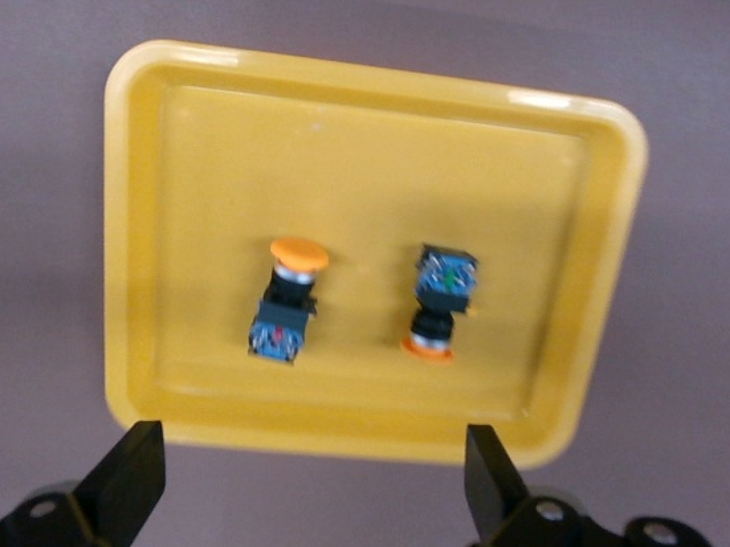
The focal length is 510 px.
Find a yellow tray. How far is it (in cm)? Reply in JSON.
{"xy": [240, 150], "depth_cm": 33.6}
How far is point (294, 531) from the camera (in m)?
0.416
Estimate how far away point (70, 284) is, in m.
0.354
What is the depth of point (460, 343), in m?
0.381
